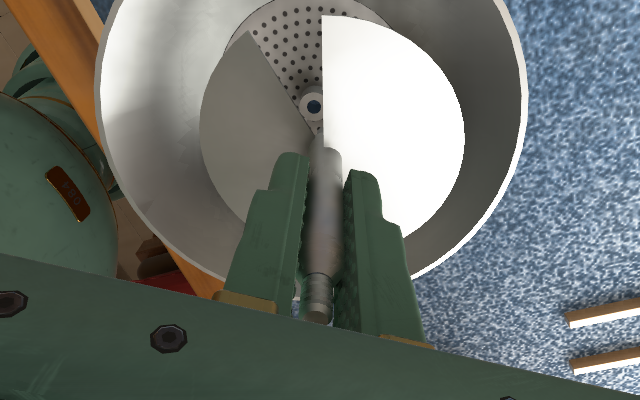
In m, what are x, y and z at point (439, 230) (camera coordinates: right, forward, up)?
(0.070, 0.252, -0.018)

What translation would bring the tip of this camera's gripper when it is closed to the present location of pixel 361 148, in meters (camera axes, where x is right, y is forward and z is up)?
(0.015, 0.013, 0.015)

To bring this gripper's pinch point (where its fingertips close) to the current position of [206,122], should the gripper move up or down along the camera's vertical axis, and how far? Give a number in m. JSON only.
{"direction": "up", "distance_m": 0.028}

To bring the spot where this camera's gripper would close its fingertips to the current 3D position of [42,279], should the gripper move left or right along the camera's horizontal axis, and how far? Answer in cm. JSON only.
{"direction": "left", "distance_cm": 3.9}

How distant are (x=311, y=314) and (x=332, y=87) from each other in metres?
0.084

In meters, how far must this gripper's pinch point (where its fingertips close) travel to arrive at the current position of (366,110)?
0.032

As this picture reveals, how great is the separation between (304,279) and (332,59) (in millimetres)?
77

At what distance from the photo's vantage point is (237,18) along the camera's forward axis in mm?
244

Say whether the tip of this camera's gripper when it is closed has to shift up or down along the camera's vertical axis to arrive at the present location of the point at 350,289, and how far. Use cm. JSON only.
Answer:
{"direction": "down", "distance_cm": 2.6}

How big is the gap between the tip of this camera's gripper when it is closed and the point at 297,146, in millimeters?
30

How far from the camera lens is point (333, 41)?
14.1 cm

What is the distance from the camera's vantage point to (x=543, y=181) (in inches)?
13.49

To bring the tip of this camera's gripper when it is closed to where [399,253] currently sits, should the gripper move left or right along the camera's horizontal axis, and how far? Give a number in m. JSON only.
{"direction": "right", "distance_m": 0.020}

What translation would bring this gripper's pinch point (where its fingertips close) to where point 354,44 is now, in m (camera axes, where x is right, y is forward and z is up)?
(0.010, -0.011, 0.046)

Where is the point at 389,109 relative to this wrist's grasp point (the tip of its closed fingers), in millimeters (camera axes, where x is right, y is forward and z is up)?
(24, 3, 28)

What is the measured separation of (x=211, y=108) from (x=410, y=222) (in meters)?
0.098

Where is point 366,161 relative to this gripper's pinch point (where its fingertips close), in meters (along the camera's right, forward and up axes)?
(0.017, 0.017, 0.010)

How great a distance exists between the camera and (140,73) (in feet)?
0.715

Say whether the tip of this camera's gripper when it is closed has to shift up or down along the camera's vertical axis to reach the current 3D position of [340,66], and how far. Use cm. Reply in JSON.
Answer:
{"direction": "up", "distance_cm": 4.0}

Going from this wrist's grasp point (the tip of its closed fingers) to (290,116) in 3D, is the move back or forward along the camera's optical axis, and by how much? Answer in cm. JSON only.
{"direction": "forward", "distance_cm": 2.0}
